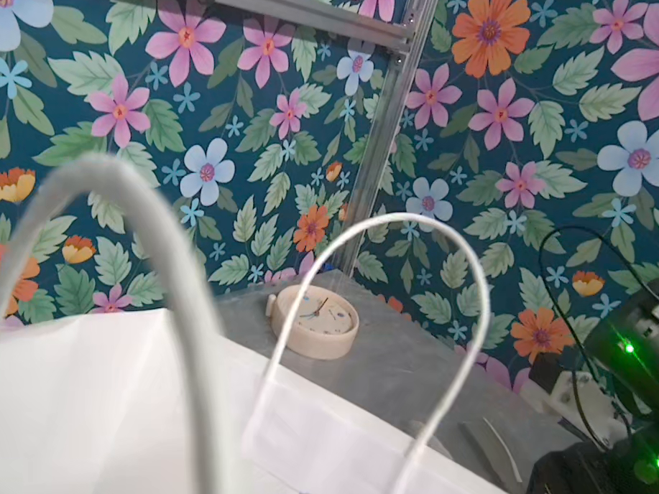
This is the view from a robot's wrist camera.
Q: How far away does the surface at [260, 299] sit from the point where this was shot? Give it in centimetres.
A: 75.3 centimetres or so.
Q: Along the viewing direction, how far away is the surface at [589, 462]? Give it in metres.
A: I'd estimate 0.375 metres.
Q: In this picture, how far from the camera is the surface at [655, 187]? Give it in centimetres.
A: Roughly 64.7 centimetres.
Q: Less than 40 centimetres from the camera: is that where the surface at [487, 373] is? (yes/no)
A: No.
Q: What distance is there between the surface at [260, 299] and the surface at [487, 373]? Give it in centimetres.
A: Straight line: 40.0 centimetres.
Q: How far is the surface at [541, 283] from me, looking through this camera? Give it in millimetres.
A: Depth: 753 millimetres.
